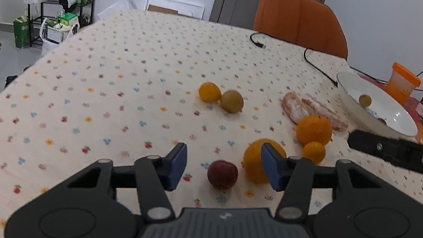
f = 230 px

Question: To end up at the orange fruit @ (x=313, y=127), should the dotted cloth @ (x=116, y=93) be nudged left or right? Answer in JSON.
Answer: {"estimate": "right"}

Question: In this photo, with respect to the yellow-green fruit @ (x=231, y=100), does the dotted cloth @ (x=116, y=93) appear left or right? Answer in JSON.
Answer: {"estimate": "left"}

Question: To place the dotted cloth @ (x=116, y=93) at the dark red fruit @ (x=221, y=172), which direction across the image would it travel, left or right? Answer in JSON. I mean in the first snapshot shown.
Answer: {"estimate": "right"}

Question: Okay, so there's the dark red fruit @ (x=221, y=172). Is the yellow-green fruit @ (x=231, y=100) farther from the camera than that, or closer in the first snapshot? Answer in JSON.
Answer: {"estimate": "farther"}

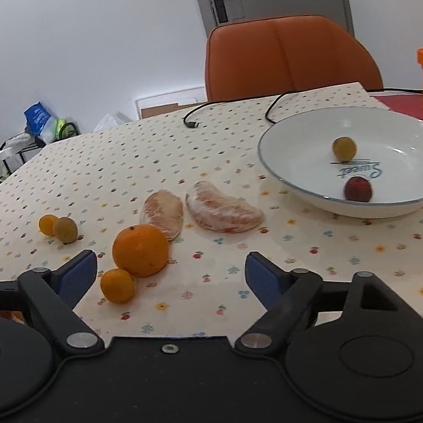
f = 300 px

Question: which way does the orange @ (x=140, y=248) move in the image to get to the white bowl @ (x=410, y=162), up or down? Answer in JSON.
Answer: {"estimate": "up"}

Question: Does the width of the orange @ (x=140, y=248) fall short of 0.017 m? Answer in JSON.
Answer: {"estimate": false}

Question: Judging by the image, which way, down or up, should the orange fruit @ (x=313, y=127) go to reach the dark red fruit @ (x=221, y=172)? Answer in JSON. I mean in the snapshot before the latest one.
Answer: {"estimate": "down"}

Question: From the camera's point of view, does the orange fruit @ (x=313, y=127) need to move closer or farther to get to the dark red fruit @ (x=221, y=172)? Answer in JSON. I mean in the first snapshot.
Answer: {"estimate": "closer"}

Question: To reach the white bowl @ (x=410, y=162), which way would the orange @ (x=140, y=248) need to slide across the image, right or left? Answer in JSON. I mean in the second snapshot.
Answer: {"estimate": "right"}

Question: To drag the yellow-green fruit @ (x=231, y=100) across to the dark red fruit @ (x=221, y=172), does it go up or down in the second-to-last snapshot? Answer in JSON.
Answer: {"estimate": "down"}

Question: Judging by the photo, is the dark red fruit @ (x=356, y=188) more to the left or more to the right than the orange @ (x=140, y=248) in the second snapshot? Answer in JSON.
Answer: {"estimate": "right"}

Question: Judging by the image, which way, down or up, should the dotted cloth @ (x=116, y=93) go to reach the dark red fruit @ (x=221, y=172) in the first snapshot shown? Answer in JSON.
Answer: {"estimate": "down"}

